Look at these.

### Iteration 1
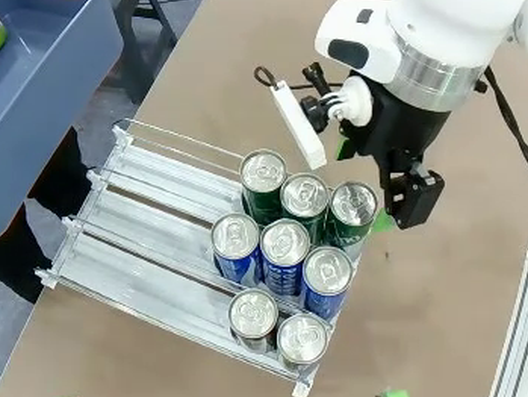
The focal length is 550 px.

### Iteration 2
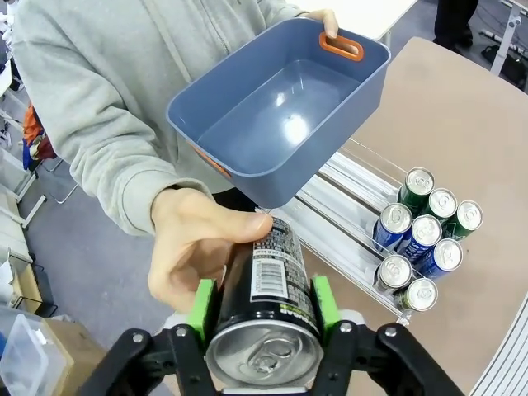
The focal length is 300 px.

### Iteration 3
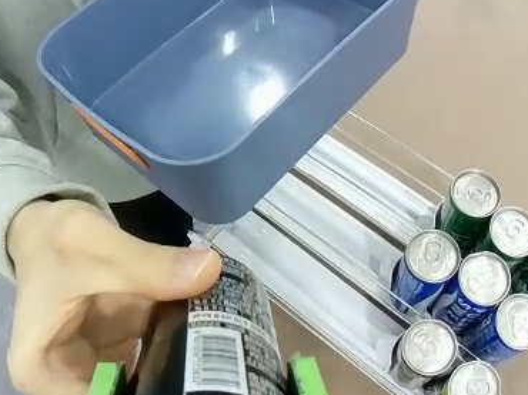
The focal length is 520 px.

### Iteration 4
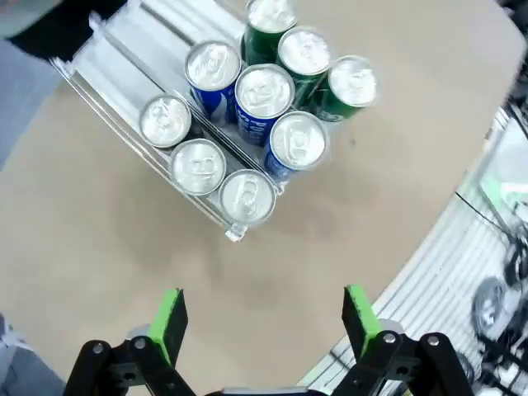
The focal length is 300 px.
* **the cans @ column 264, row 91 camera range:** 24.7 centimeters
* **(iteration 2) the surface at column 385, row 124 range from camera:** 66.7 centimeters
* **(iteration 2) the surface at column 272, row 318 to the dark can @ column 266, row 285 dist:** 2.1 centimeters
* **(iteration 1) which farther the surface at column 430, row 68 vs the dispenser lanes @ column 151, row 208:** The dispenser lanes @ column 151, row 208
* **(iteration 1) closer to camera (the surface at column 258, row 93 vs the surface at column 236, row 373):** The surface at column 236, row 373
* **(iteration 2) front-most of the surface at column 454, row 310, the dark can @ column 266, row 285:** The dark can @ column 266, row 285
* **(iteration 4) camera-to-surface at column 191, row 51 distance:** 24.2 centimeters
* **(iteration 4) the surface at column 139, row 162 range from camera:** 37.9 centimeters
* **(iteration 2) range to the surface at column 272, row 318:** 10.4 centimeters
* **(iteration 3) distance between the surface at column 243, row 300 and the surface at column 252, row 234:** 46.7 centimeters
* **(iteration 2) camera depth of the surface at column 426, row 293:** 39.5 centimeters
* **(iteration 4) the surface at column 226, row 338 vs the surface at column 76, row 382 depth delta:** 33.0 centimeters
